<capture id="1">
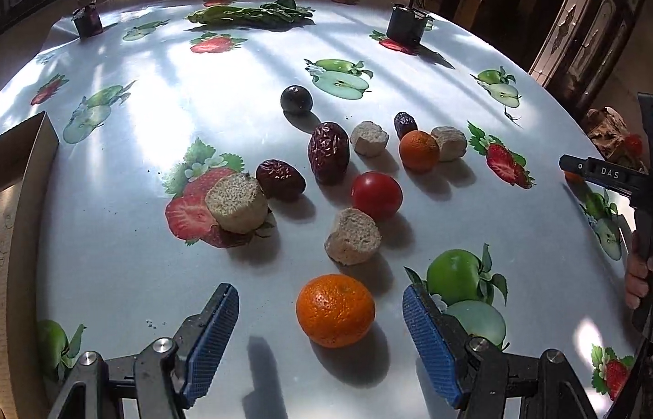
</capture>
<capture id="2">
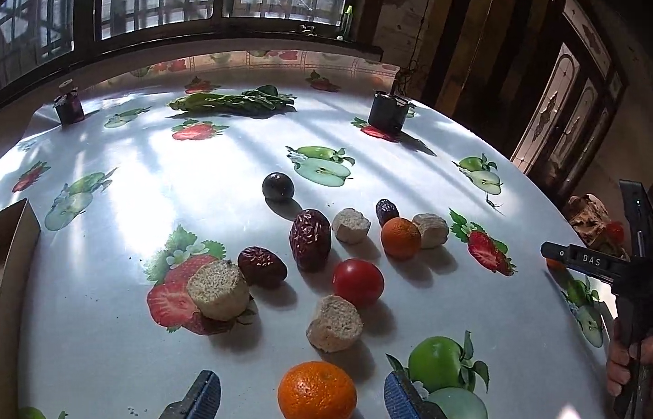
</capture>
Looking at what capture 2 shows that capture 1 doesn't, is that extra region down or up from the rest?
up

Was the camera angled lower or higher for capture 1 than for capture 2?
lower

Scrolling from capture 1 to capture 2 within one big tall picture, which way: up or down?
up

